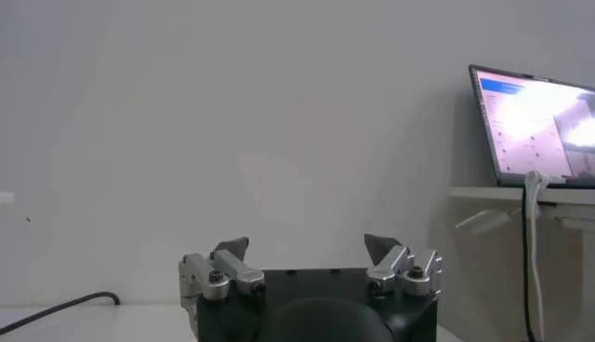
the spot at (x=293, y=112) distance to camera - 55.7 cm
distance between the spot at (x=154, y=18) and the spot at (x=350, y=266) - 54.8 cm
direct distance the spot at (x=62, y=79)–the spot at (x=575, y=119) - 96.0 cm
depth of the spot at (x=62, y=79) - 48.1 cm
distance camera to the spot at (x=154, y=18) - 51.1 cm
